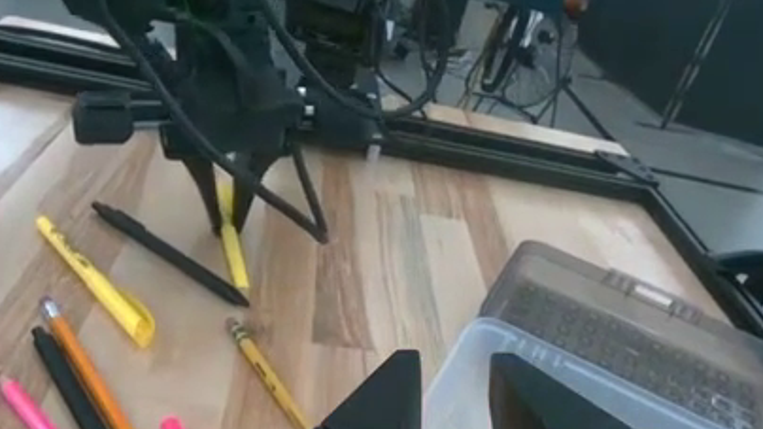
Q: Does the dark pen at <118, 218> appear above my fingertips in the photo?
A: yes
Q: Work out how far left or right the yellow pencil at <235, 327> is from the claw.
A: left: 0.110 m
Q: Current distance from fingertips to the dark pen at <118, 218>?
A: ~0.382 m
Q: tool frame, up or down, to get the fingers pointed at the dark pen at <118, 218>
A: down
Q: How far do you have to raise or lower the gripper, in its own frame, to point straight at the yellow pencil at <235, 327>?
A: down: 0.106 m
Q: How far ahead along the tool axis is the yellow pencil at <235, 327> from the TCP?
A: ~0.238 m
